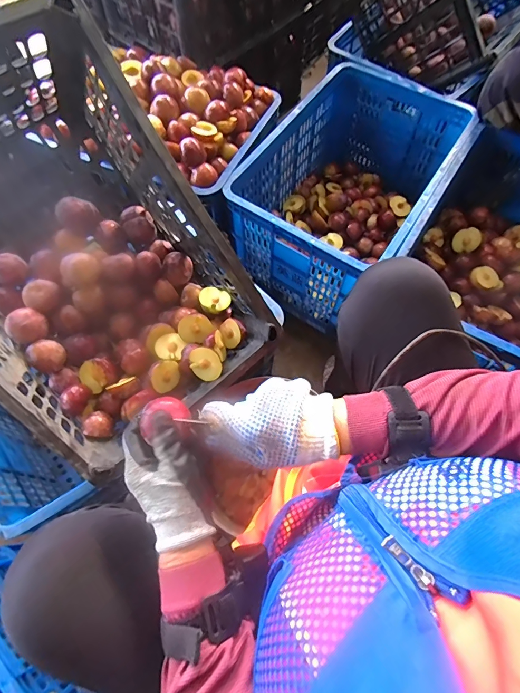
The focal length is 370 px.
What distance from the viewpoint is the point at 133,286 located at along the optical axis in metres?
0.632

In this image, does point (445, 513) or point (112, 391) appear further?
point (112, 391)

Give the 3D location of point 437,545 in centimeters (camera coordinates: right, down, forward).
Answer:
(10.9, 12.2, 23.1)

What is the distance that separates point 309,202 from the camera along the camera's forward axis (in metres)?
1.014

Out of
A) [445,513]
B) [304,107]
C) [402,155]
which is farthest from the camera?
[402,155]

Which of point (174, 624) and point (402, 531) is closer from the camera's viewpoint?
point (402, 531)

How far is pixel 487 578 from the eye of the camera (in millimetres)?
188

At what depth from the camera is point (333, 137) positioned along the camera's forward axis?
3.656 ft

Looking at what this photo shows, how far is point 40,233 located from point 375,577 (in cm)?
72.0

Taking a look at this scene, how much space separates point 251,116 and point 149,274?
470 mm

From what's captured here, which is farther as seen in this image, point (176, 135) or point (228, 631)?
point (176, 135)

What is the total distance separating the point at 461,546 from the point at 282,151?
902 mm

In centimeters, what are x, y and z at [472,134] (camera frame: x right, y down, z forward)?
(46.8, -46.8, 82.5)

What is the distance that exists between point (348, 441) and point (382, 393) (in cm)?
6.1

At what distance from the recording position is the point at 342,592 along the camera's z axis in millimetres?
244

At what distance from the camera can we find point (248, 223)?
0.797 metres

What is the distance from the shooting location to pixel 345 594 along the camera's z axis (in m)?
0.242

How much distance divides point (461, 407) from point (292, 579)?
202mm

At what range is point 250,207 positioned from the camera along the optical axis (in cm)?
73.6

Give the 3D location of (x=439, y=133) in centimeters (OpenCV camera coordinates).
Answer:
(44.0, -52.5, 92.1)

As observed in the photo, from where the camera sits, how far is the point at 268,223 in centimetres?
74.0

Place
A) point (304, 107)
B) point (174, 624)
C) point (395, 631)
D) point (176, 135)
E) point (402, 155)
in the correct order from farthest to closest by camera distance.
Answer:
1. point (402, 155)
2. point (304, 107)
3. point (176, 135)
4. point (174, 624)
5. point (395, 631)

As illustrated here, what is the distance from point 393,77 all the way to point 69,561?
114.0 cm
